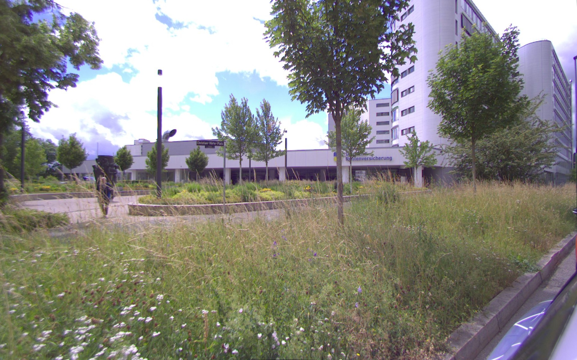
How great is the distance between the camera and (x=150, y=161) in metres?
35.2

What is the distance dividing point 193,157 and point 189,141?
21.9m

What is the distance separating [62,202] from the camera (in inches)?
810

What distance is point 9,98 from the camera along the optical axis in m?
11.0

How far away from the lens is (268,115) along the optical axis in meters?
23.2

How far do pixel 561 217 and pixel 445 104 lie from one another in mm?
6310

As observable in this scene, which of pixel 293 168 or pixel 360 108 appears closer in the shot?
pixel 360 108

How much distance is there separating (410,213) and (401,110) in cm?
5070

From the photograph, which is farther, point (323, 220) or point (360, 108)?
point (323, 220)

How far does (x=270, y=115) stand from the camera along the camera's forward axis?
2342cm

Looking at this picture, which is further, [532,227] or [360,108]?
[532,227]

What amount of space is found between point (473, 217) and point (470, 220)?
0.27 ft

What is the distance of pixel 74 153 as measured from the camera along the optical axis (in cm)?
3062

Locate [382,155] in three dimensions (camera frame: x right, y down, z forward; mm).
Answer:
(13553, -2863, 41289)

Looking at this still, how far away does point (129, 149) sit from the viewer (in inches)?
1476

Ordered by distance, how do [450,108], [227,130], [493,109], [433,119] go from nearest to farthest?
[493,109], [450,108], [227,130], [433,119]

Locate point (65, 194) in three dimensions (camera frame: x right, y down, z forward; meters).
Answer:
(-18.31, 1.46, 24.93)

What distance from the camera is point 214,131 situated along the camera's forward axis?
20.0 metres

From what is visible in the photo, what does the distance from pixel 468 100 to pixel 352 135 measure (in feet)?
31.1

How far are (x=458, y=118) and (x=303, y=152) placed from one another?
33366 millimetres

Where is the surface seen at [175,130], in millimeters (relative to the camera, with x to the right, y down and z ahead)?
(-24299, -9839, 66098)

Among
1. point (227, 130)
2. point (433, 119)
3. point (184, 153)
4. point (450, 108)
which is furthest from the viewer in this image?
point (184, 153)

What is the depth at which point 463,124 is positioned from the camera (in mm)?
12257
